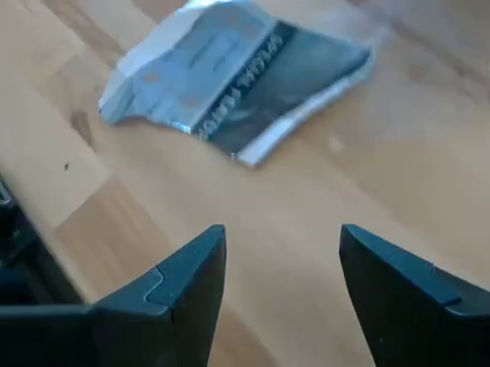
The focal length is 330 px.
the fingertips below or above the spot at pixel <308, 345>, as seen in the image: Above
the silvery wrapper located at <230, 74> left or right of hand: Left
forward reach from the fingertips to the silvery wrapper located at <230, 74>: 0.114 meters
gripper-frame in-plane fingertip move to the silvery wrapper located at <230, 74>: Left: 0.027 meters; up: 0.047 meters
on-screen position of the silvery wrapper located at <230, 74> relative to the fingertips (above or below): Above
